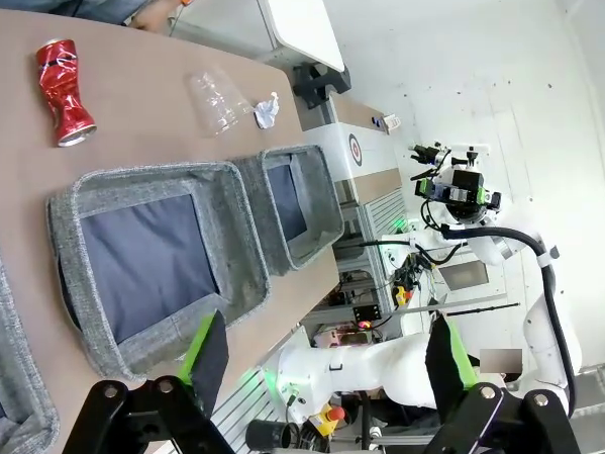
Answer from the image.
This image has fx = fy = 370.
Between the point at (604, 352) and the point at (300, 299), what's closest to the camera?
Depth-wise, of the point at (604, 352) and the point at (300, 299), the nearer is the point at (300, 299).
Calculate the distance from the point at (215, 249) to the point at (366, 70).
The actual distance between the point at (215, 249) and the point at (366, 70) is close to 306cm.
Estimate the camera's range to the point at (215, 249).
The distance from the camera to the point at (215, 249) is 57cm.
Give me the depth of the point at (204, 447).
From the lens, the point at (204, 447) is about 8cm away.
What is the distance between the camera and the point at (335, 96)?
The distance between the camera and the point at (335, 96) comes out to 192cm.
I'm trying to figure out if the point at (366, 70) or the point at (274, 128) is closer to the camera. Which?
Between the point at (366, 70) and the point at (274, 128), the one that comes first in depth is the point at (274, 128).
